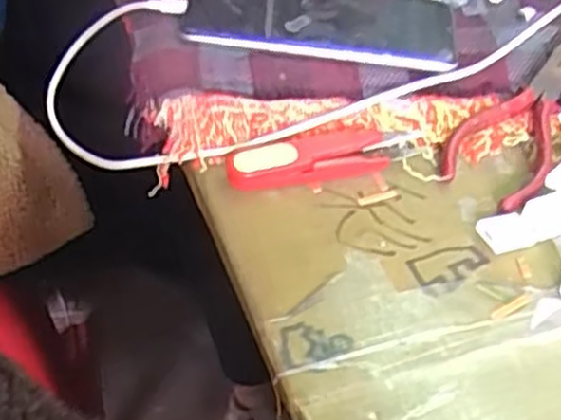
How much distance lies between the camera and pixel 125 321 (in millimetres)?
1150

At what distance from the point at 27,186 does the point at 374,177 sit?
0.334 metres

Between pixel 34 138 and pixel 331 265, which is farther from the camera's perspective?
pixel 34 138

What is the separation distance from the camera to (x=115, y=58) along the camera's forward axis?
28.02 inches

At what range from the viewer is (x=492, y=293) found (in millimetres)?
356

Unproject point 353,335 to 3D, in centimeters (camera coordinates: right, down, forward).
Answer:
(3.3, 5.6, 33.6)

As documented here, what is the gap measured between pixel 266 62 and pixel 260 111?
33mm

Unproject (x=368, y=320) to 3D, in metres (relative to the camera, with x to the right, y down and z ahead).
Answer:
(0.040, 0.050, 0.341)

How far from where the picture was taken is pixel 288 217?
382mm

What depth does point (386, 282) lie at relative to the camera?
14.11 inches

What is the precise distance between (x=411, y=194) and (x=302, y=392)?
135 mm

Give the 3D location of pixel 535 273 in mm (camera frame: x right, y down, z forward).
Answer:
(125, 31, 368)

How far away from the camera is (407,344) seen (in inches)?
13.17

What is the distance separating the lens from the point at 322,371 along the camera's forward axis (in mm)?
324

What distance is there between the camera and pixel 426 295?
0.355 meters

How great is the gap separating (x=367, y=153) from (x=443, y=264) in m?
0.077

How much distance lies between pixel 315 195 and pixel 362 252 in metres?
0.043

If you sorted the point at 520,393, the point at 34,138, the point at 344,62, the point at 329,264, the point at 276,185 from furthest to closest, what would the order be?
1. the point at 34,138
2. the point at 344,62
3. the point at 276,185
4. the point at 329,264
5. the point at 520,393

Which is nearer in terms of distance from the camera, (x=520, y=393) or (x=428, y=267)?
(x=520, y=393)

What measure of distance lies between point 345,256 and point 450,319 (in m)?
0.058

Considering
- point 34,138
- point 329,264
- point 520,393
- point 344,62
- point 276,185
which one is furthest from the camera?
point 34,138

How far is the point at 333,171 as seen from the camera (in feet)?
1.314

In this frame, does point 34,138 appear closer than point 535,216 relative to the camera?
No
